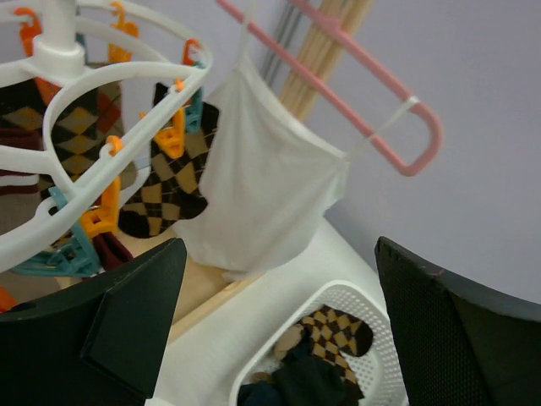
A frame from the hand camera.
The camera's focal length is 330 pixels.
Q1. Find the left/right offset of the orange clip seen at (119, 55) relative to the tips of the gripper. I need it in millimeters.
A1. left 130 mm

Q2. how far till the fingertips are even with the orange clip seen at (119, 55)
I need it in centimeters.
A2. about 18.3 cm

